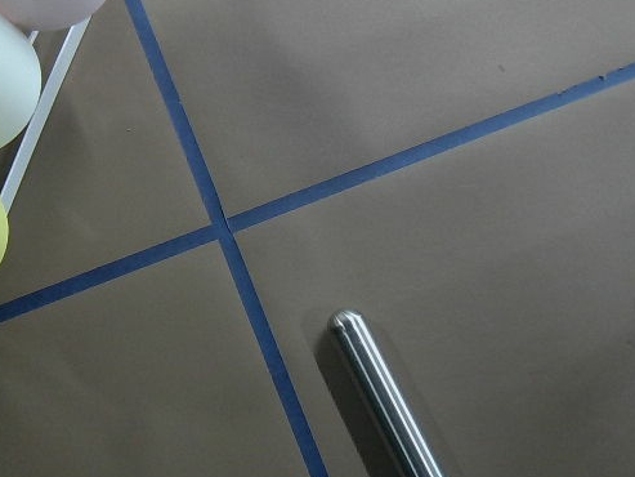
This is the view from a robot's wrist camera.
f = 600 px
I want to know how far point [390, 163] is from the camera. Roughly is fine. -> 38 cm.
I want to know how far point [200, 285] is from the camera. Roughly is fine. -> 36 cm.
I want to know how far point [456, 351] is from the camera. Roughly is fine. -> 36 cm.
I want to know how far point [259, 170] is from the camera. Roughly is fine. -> 37 cm.
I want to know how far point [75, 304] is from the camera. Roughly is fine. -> 35 cm.
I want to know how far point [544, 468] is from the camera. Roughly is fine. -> 35 cm.
